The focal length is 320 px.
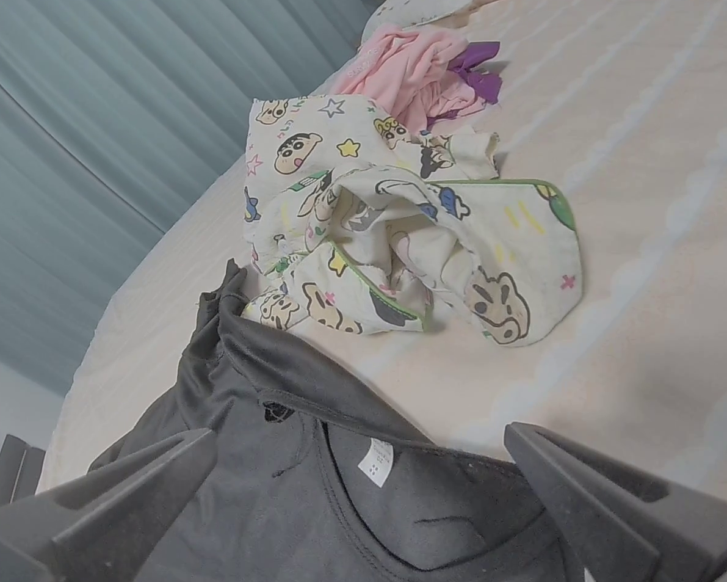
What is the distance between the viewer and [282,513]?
0.561ft

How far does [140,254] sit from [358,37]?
1583 mm

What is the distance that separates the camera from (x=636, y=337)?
4.74 inches

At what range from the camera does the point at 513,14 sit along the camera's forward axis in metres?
0.422

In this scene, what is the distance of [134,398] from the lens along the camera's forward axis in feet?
1.330

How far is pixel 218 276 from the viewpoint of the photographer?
45.8 cm

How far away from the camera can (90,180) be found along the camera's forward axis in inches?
45.76

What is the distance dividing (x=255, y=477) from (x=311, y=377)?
0.085 meters

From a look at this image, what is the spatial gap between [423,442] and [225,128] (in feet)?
5.153

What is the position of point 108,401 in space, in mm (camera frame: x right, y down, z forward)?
(-470, 211, 470)

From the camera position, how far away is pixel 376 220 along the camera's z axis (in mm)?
171

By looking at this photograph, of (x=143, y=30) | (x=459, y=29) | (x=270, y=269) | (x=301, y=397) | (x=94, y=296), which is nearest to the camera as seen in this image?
(x=301, y=397)

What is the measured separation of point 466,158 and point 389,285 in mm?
132

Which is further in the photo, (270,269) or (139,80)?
(139,80)

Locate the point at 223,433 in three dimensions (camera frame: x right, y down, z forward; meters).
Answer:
(-0.118, 0.122, 0.242)

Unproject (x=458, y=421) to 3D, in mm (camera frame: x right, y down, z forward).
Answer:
(49, 67, 153)

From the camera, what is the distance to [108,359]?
63.6cm

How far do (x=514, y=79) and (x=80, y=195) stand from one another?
1.809 m

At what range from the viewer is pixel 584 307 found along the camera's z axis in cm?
14.5

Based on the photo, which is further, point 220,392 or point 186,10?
point 186,10

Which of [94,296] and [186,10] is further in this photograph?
[94,296]

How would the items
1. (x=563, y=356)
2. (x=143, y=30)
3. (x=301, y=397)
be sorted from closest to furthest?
(x=563, y=356), (x=301, y=397), (x=143, y=30)

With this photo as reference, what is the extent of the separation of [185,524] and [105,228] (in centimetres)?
169.5
